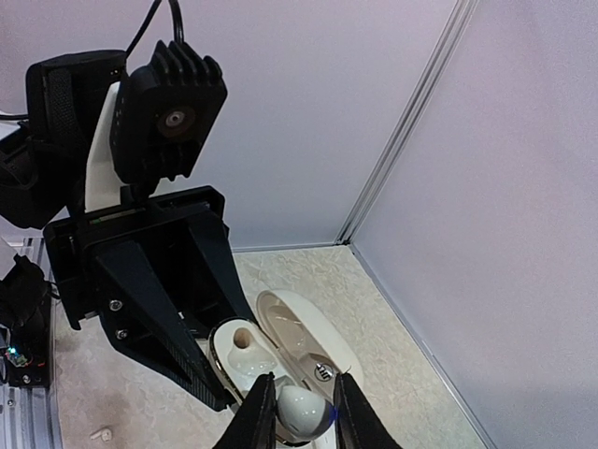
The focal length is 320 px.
Is the point at (156, 315) or is the point at (43, 182) the farther one from the camera? -> The point at (43, 182).
Which is more close to camera, the point at (144, 389) or the point at (184, 160)? -> The point at (184, 160).
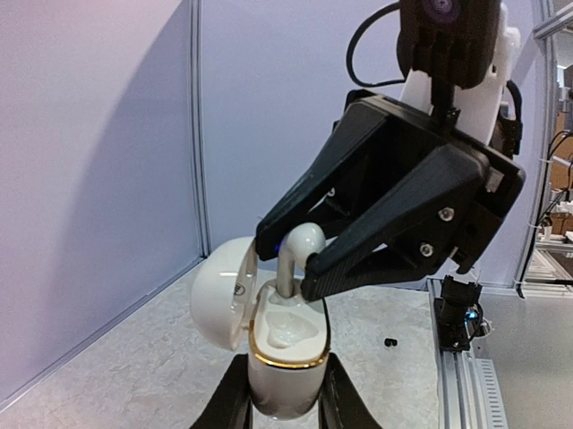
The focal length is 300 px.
Is the point at (525, 340) or is the point at (442, 224) the farther one from the camera? -> The point at (525, 340).
Which is more close to camera, the point at (180, 99) or the point at (35, 218)? -> The point at (35, 218).
